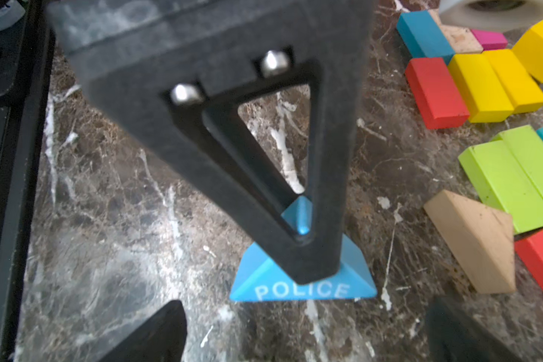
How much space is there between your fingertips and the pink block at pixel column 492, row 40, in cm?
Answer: It measures 27.9 cm.
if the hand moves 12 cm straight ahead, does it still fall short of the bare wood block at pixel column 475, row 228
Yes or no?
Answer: no
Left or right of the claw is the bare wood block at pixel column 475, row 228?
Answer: Easy: right.
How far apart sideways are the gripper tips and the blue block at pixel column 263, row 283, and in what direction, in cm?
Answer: It comes to 1.8 cm left.
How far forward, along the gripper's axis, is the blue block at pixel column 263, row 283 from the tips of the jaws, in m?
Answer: 0.006 m more.
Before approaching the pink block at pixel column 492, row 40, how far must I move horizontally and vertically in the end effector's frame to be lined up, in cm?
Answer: It's 17.3 cm right and 8.2 cm up.
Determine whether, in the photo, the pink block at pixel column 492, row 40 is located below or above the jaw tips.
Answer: In the photo, the pink block at pixel column 492, row 40 is above the jaw tips.
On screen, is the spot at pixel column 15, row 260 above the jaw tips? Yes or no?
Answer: Yes.
